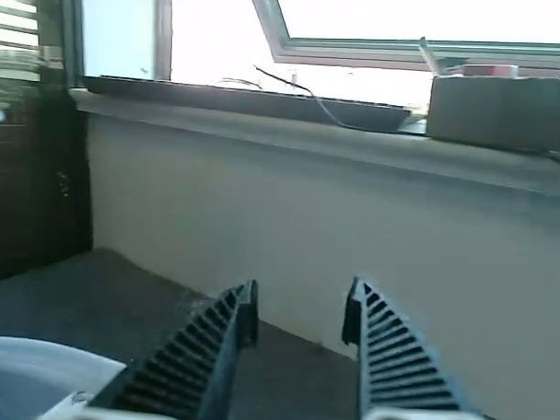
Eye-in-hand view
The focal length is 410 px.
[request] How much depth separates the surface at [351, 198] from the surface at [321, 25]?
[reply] Around 56.2 centimetres
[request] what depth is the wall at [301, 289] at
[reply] Around 52.8 centimetres
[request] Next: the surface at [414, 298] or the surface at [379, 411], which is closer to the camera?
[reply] The surface at [379, 411]
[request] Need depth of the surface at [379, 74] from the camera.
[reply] Around 101.8 centimetres
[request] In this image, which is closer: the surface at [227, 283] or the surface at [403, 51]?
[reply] The surface at [227, 283]
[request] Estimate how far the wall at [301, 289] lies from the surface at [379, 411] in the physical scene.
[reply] Around 45.7 centimetres
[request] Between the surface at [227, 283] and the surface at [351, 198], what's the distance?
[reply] Around 23.4 centimetres
